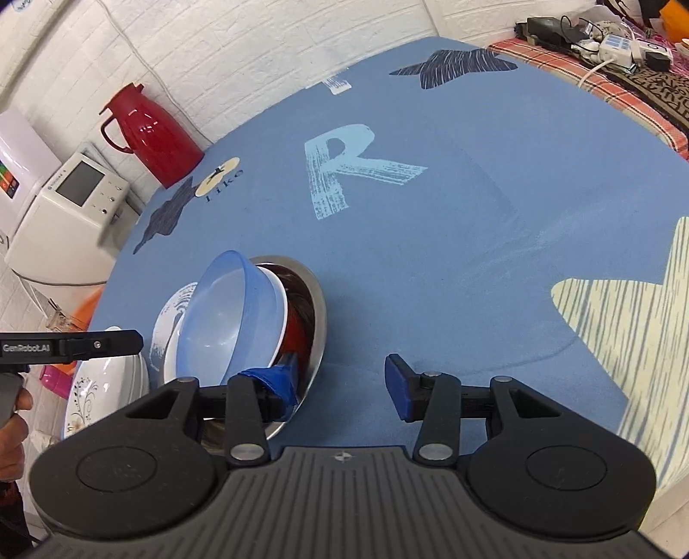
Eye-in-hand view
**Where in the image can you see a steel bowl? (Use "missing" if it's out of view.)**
(317, 310)

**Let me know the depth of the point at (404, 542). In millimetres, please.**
35

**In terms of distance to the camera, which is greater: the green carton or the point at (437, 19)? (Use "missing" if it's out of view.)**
missing

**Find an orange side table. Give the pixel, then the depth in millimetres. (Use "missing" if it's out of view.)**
missing

